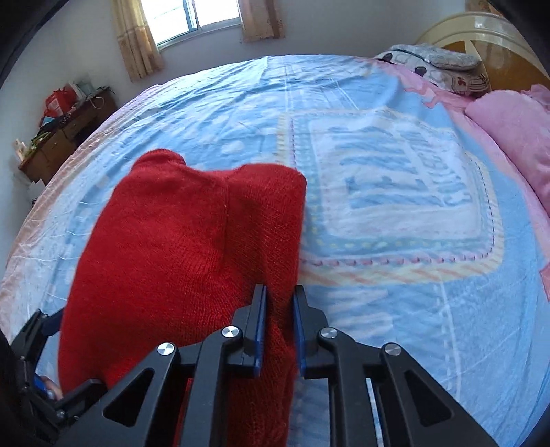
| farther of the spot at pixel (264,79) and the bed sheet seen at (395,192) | spot at pixel (264,79) |
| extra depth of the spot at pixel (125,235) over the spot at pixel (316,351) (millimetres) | 66 |
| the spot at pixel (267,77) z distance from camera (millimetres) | 493 |
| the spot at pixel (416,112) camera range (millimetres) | 295 |
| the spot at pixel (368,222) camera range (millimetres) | 170 |
